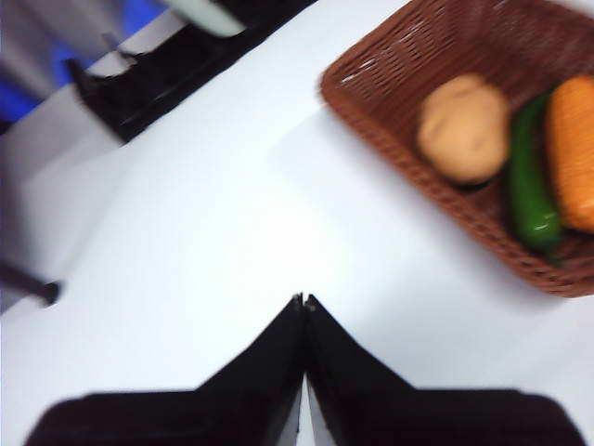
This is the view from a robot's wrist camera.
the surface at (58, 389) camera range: 41.8 cm
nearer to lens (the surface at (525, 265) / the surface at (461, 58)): the surface at (525, 265)
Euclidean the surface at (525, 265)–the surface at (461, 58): 25.2 cm
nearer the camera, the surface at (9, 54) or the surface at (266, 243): the surface at (266, 243)
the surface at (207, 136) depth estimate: 52.6 cm
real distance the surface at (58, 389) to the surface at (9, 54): 47.8 cm
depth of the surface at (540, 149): 33.8 cm
